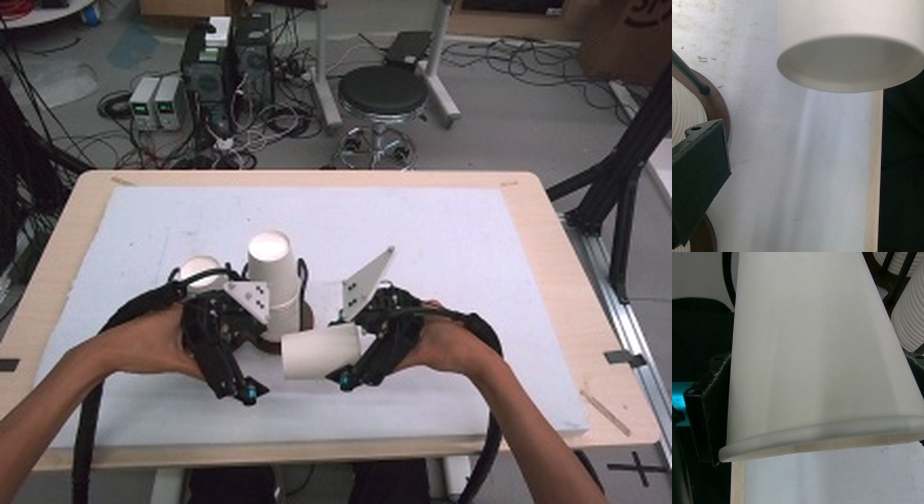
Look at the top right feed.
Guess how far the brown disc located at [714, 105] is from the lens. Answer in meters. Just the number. 0.194
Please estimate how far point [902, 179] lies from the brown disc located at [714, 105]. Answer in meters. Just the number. 0.283
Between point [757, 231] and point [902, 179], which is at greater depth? point [902, 179]
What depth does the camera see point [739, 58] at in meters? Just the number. 0.215
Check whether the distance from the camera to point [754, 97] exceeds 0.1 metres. Yep
